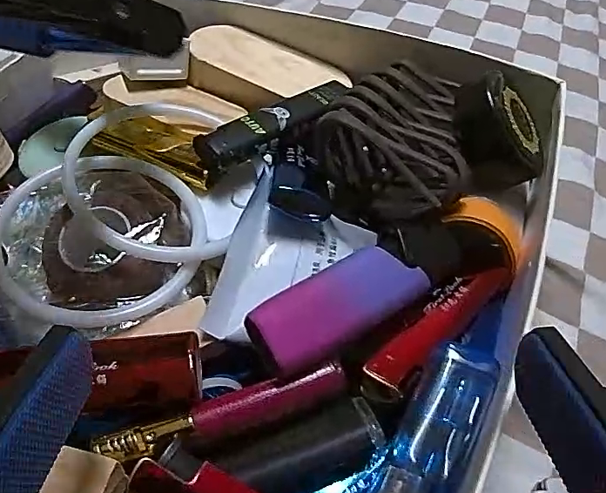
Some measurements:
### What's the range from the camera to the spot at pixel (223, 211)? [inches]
~8.0 in.

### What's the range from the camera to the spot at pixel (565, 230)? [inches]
~11.9 in.

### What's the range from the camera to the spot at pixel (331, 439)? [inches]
~5.7 in.

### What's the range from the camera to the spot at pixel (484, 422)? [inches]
~5.4 in.

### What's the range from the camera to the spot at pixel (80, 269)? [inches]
~7.2 in.

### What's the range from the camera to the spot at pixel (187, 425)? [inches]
~5.7 in.

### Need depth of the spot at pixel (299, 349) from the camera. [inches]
~5.9 in.

